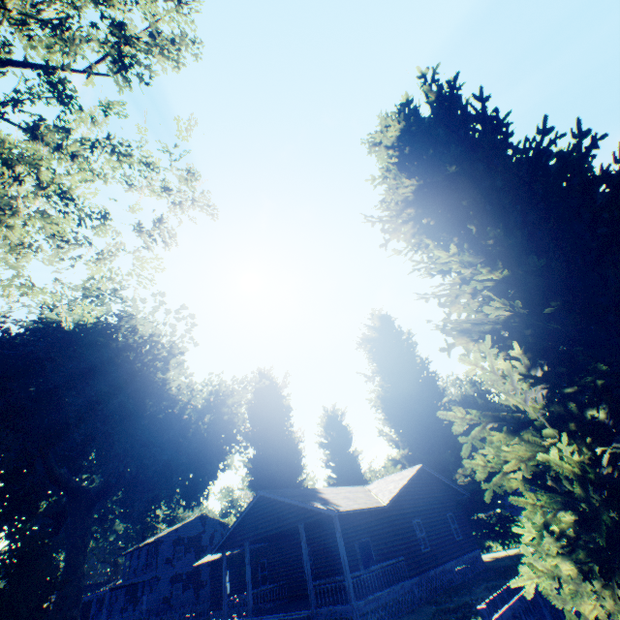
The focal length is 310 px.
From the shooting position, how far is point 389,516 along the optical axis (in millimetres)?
18406

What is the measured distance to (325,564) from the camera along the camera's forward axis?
20.3 meters

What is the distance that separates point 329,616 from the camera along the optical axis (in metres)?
14.1

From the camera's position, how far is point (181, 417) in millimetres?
29109

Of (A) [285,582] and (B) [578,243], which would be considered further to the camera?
(A) [285,582]

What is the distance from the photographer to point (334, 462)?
119 feet

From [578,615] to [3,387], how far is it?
35.2m

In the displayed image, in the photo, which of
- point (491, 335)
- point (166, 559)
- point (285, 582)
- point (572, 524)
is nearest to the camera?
point (572, 524)

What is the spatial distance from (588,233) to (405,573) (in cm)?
1904

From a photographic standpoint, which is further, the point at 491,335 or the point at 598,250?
the point at 491,335

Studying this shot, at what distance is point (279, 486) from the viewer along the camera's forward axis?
93.7ft

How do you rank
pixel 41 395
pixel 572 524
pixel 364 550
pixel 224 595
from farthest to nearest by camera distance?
pixel 364 550 > pixel 41 395 > pixel 224 595 > pixel 572 524

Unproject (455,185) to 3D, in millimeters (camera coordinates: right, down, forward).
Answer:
(3906, -3335, 8305)

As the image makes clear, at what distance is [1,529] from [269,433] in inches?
962

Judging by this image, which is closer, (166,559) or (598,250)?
(598,250)

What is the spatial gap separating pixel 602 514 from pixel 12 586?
31.0 metres

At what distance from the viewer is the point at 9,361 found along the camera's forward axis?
28.2 m

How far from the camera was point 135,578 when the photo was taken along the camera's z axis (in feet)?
111

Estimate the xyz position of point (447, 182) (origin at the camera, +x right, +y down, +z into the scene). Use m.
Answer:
(3.79, -3.53, 8.58)

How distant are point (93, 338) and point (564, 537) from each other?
29.8m

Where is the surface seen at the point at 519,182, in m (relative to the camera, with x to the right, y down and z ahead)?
(4.37, -2.66, 6.46)

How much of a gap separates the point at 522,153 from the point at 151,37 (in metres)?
8.21

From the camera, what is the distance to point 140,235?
10273 mm
